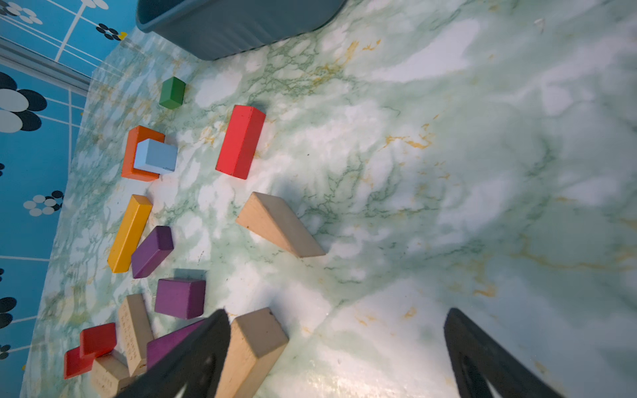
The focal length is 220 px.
1. Would cropping away the left half of the photo leave the purple brick at pixel (153, 250) in it?
No
2. For the purple bar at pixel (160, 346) to switch to the other side of the gripper, must it move left or right in the camera's view?
Right
3. Taking max over x of the image's centre point and the purple bar, which would be picked, the centre or the object?
The centre
